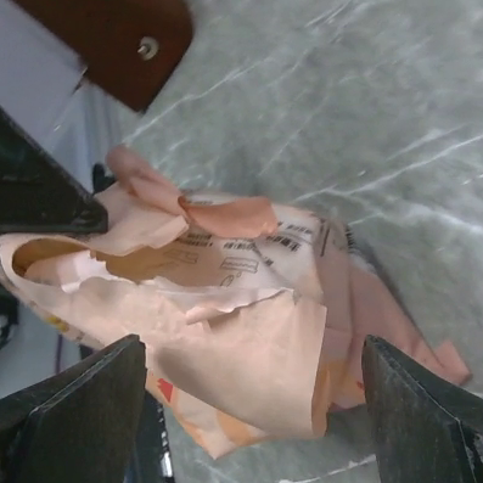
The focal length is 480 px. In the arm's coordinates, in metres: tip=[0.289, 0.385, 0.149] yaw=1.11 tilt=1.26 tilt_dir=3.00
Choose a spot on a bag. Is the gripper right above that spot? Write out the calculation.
Bag: pixel (251, 296)
Spot straight below the gripper: (252, 347)
Offset right in the image ≈ 0.008 m
Offset up in the image ≈ 0.014 m
Image right, in the arm's axes = (cos(yaw), sin(yaw)) = (cos(1.11), sin(1.11)) = (0.445, 0.896)
Image up, in the arm's axes = (-sin(yaw), cos(yaw)) = (-0.896, 0.445)
Move = offset right × image right + offset up × image up = 0.008 × (0.445, 0.896) + 0.014 × (-0.896, 0.445) = (-0.009, 0.013) m
Target = tip + move = (0.289, 0.385) + (-0.009, 0.013) = (0.280, 0.398) m
Length of the move = √((-0.009)² + 0.013²) = 0.016 m
Lined up (within 0.02 m)? 0.016 < 0.02, so yes
